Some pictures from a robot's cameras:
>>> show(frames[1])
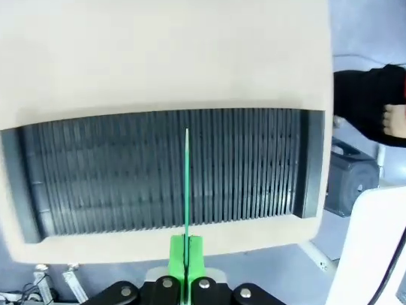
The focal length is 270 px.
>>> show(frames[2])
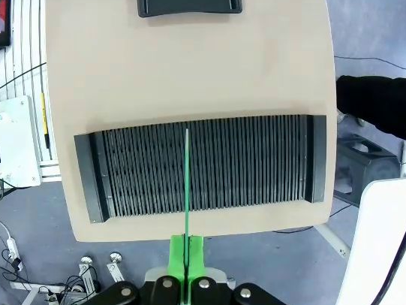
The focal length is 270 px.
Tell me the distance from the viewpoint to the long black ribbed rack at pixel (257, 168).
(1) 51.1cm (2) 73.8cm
(1) 51.1cm
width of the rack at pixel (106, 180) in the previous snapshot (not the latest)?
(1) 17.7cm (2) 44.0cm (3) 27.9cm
(1) 17.7cm
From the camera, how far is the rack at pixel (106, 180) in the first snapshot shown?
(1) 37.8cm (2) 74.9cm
(1) 37.8cm
